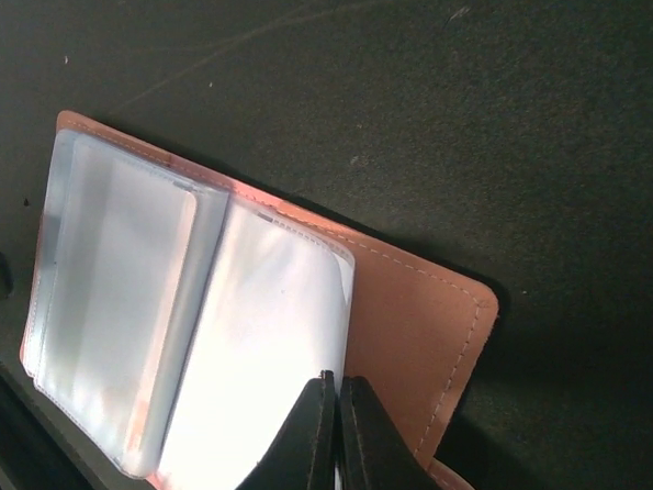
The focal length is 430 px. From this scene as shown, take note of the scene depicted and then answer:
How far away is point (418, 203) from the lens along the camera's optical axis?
97 millimetres

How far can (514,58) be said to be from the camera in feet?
0.28

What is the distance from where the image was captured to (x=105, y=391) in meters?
0.14

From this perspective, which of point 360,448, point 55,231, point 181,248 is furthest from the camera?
point 55,231

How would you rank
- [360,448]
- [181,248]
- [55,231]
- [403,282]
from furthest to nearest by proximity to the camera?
[55,231] > [181,248] > [403,282] > [360,448]

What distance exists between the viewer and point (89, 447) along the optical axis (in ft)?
0.54

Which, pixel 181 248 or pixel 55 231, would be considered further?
pixel 55 231

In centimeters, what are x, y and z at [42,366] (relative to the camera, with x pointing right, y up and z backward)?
(-10.5, -4.5, -15.6)

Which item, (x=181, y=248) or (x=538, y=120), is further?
(x=181, y=248)

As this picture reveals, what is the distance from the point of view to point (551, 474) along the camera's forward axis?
0.278 ft

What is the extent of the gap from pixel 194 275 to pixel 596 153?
98 mm

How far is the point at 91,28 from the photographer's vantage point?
155mm

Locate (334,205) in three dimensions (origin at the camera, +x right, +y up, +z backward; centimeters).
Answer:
(0.2, 1.0, -10.8)

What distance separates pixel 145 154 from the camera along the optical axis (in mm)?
141

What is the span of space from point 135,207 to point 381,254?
0.249ft

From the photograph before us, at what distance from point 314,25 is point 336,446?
0.10 metres

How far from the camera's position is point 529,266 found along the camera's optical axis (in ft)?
0.28

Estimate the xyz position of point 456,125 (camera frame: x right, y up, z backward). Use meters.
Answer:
(0.028, 0.026, -0.093)

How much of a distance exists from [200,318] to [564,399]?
9.1 centimetres

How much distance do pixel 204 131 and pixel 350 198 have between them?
2.11 inches

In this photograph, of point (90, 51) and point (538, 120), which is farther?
point (90, 51)

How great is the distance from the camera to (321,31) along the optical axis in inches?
4.28
